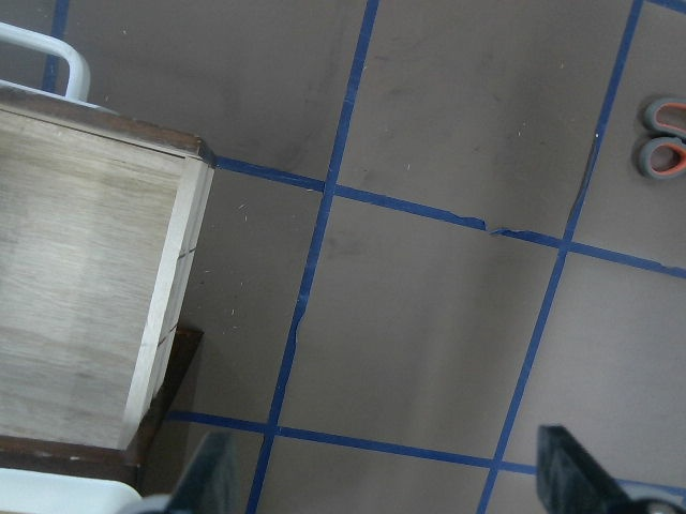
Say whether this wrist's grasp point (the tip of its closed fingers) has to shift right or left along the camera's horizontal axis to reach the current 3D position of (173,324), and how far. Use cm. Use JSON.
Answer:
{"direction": "left", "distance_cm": 12.4}

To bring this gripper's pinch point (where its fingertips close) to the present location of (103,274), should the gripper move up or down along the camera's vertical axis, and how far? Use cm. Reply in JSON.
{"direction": "up", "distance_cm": 4.8}

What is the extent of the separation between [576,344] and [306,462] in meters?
0.299

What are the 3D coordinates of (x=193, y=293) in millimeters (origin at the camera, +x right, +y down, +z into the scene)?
(-137, 32, 451)

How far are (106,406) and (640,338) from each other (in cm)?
50.3

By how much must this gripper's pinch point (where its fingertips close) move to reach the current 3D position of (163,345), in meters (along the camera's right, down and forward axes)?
(-0.123, -0.005, 0.144)

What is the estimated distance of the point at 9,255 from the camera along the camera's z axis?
0.311 metres

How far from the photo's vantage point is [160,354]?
0.981 feet

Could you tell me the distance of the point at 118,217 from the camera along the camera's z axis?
31.8 centimetres

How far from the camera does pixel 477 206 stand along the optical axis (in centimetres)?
46.8

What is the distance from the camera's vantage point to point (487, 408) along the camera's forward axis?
20.06 inches

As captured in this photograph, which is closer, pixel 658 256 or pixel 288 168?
pixel 288 168

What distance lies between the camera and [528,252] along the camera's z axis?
1.585ft

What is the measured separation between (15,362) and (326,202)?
263 mm

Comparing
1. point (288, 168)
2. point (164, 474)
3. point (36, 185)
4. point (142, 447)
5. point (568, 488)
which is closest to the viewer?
point (568, 488)

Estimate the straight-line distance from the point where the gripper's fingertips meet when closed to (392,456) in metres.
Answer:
0.376

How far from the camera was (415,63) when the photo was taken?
17.19 inches

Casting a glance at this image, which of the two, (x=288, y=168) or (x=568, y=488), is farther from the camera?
(x=288, y=168)

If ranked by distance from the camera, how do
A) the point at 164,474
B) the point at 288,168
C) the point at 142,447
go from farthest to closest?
1. the point at 164,474
2. the point at 288,168
3. the point at 142,447

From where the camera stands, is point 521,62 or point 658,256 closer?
point 521,62

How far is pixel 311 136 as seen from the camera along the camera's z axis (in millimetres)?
437

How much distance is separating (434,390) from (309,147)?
26.7 centimetres

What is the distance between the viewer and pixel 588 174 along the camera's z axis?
0.475 metres

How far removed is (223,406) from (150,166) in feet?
0.872

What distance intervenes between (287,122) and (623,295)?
0.374 m

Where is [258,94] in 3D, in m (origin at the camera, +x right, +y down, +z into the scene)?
(-0.073, -0.140, 0.426)

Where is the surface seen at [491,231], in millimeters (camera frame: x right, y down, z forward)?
(140, -26, 475)
